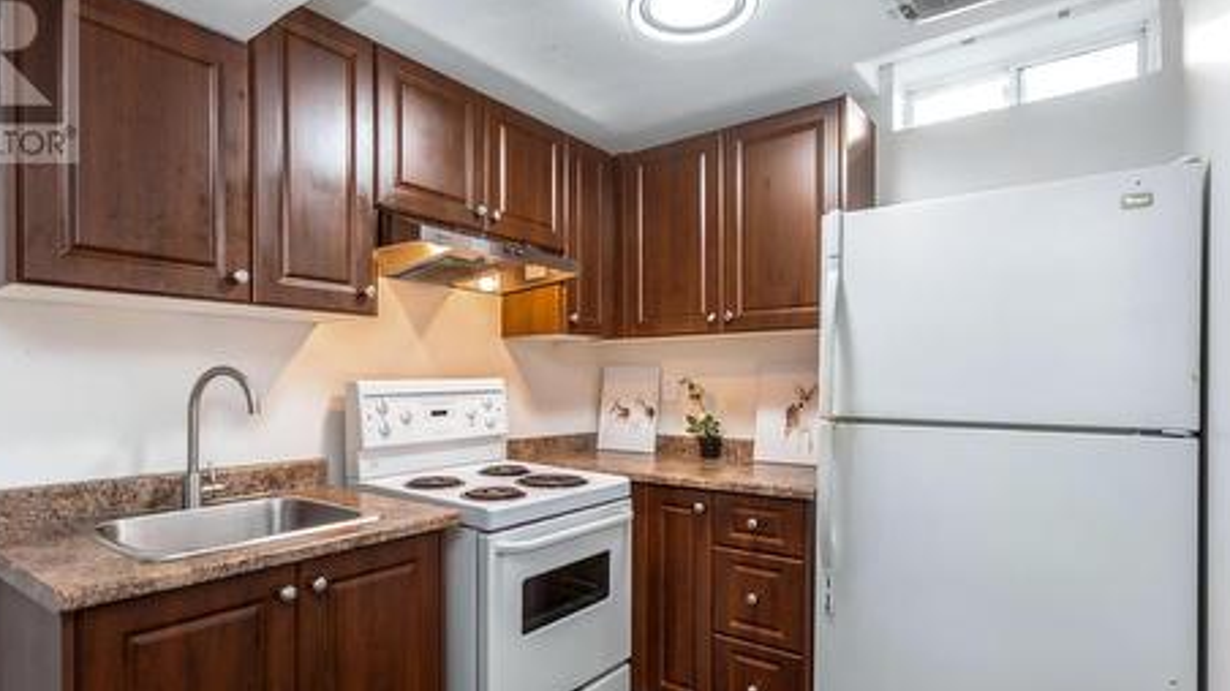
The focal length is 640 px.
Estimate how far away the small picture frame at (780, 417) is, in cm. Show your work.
Endpoints: (786, 370), (783, 463)
Real size ≈ 37.8 cm
Size in pixels = √((786 - 783)² + (463 - 370)²) = 93 px
Distance from the camera = focal length × real size / size in pixels = 640 × 37.8 / 93 = 260.1 cm
